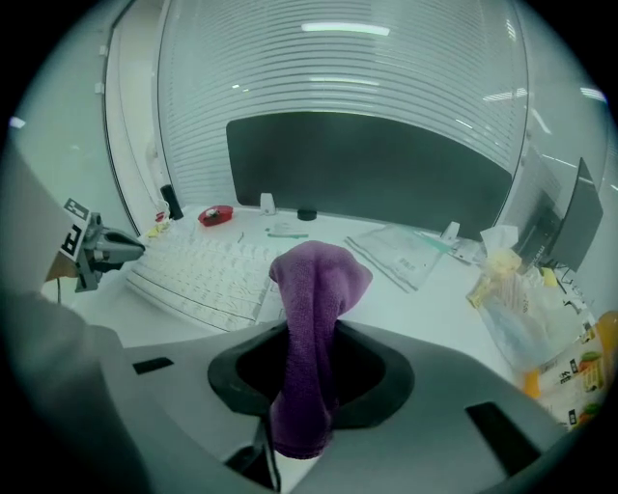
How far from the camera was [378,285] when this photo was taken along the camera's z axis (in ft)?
0.699

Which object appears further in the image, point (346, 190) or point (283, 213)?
point (283, 213)

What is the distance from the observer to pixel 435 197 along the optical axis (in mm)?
292

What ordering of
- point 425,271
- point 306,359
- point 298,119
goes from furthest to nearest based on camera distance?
point 298,119, point 425,271, point 306,359

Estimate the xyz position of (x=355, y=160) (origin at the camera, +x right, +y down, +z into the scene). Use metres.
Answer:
(0.103, -0.194, 0.293)

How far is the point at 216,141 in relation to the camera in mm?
366

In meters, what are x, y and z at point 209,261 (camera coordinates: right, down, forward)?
(-0.149, 0.022, 0.190)

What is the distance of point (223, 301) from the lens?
0.498 feet

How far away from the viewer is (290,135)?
0.285 meters

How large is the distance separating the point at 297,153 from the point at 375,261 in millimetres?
292

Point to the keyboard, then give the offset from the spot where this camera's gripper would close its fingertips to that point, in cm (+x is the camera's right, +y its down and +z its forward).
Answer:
[208, 274], offset (-13.4, -1.5, 6.9)

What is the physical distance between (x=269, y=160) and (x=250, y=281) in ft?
0.998

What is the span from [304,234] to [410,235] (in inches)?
10.09

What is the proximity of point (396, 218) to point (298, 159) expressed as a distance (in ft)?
0.955

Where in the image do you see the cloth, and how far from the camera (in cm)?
[316,309], 9.6 cm

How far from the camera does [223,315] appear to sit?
14.2 centimetres

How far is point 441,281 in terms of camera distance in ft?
0.690

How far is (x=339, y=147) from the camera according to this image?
0.283 meters

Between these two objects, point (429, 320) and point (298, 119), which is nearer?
point (429, 320)
